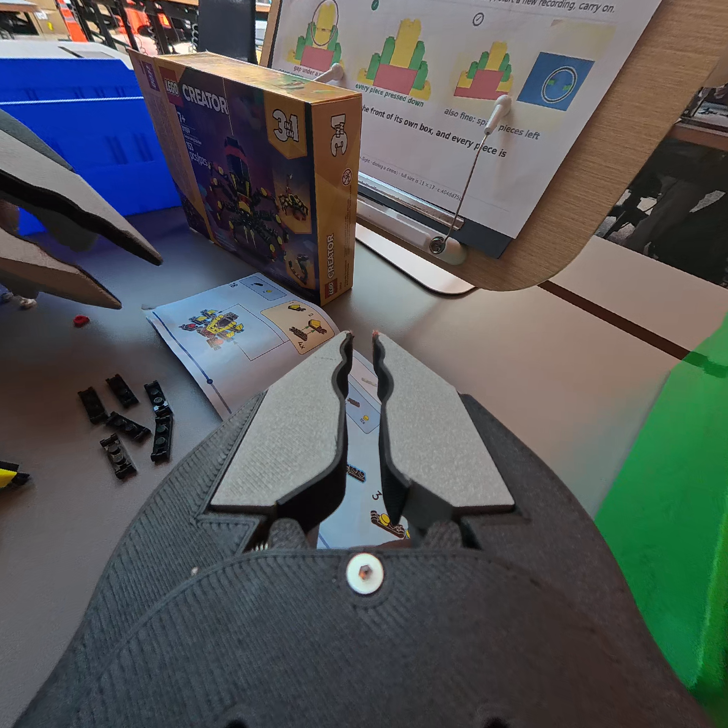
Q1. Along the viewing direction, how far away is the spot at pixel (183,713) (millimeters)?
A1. 37 millimeters from the camera.

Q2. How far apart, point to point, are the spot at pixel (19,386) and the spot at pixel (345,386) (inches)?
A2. They're about 9.0 inches apart.

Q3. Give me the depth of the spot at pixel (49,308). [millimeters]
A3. Around 243 millimeters.

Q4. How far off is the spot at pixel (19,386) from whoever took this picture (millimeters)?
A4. Close to 197 millimeters.

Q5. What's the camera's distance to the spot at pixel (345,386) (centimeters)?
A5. Roughly 11.8 centimeters from the viewpoint.

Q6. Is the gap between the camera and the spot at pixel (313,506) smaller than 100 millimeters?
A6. Yep

